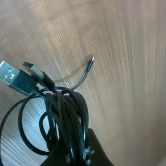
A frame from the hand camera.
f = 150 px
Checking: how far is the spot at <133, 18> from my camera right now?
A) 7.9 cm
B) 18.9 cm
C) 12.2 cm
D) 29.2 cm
D) 29.2 cm

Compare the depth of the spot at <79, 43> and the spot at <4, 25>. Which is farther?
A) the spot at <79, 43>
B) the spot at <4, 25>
A) the spot at <79, 43>

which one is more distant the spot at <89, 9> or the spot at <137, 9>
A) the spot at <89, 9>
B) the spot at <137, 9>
B) the spot at <137, 9>

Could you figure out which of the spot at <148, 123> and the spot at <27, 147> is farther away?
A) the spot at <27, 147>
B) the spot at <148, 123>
B) the spot at <148, 123>

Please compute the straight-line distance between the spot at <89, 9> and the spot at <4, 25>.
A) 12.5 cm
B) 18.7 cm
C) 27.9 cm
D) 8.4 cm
A) 12.5 cm

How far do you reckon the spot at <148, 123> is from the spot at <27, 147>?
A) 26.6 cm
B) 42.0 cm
B) 42.0 cm

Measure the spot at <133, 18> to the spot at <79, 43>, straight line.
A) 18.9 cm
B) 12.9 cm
B) 12.9 cm

